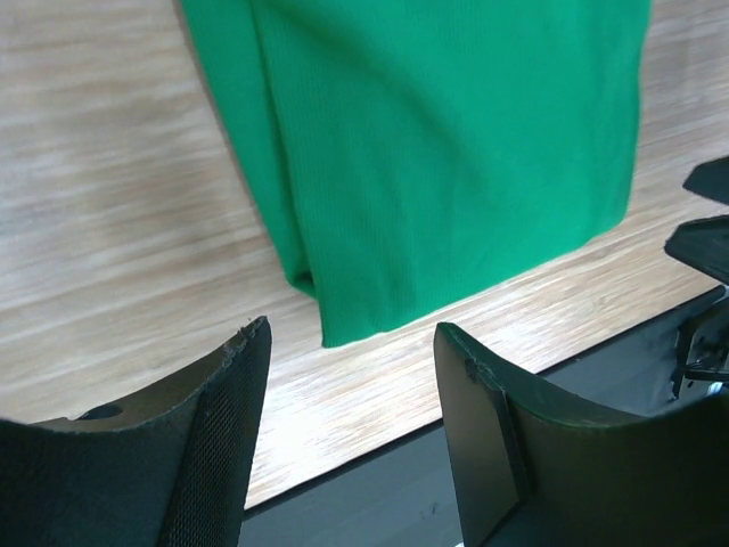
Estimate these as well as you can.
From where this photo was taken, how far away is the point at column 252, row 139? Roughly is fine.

14 cm

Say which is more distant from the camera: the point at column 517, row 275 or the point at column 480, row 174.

The point at column 517, row 275

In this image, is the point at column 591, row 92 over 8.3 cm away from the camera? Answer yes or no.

Yes

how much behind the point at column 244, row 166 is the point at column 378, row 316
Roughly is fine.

3 cm

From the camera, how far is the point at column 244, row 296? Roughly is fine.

17 cm

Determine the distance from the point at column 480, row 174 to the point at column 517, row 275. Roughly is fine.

7 cm

